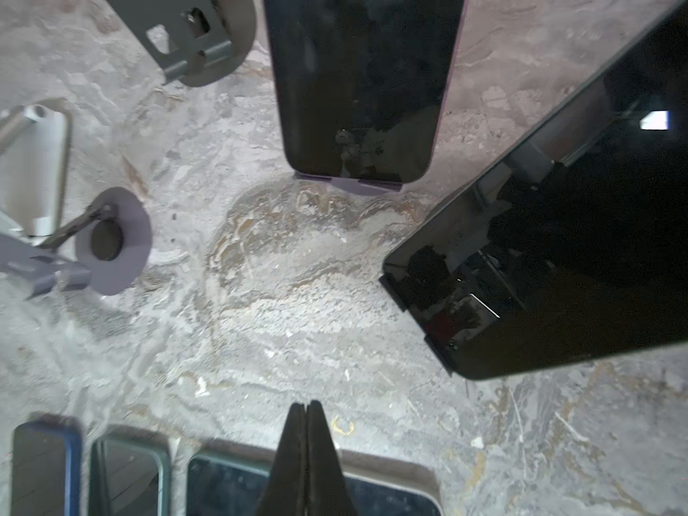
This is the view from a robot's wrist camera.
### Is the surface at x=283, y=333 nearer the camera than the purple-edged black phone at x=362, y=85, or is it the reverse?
purple-edged black phone at x=362, y=85

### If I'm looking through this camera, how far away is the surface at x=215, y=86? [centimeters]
21.6

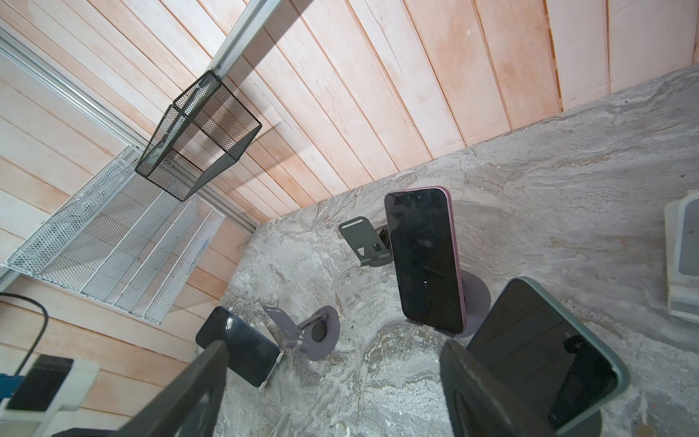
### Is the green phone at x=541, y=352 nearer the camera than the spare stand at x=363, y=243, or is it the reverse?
green phone

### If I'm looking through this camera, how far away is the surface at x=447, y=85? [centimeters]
40.2

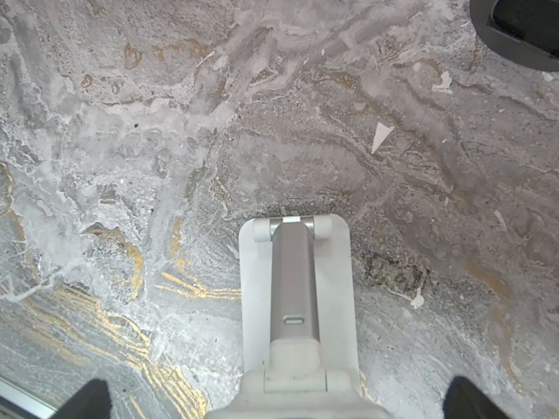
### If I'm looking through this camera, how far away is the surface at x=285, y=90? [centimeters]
23.2

